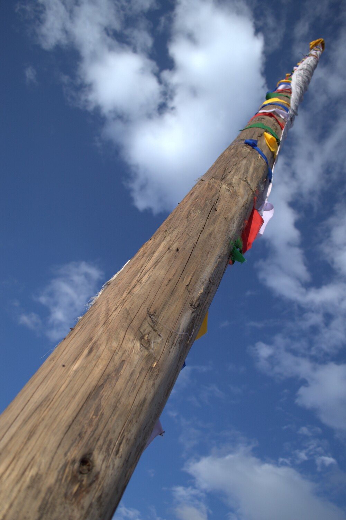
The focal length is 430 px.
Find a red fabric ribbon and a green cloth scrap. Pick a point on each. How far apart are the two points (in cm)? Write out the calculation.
Red fabric ribbon: at (251, 230), depth ≈ 191.2 cm
Green cloth scrap: at (264, 128), depth ≈ 215.4 cm
Difference in the image plane ≈ 53.7 cm
Depth difference = 215.4 − 191.2 = 24.2 cm
Distance = √(difference in the image plane² + depth difference²) = √(53.7² + 24.2²) = 58.9 cm
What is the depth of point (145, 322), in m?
1.180
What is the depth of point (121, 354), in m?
1.113
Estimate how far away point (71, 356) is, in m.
1.102
